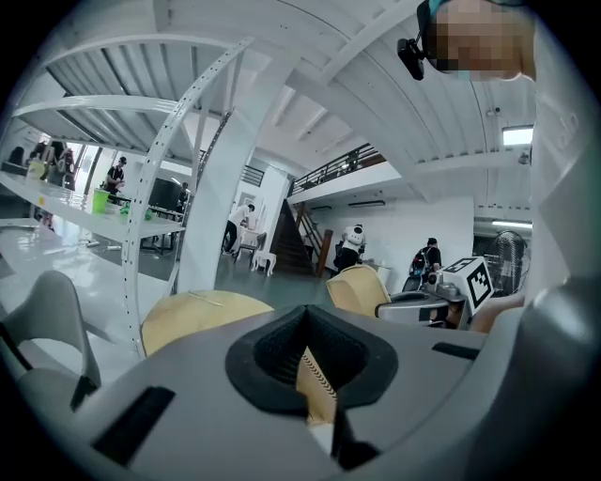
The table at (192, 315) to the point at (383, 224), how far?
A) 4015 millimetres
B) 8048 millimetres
A
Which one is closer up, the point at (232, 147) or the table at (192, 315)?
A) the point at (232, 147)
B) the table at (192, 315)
B
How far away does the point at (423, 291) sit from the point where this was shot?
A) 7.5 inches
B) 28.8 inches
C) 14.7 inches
A
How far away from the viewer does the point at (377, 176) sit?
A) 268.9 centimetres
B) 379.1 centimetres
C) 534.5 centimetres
A
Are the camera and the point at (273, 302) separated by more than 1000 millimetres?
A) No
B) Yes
B
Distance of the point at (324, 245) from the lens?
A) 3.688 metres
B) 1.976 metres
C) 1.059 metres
A
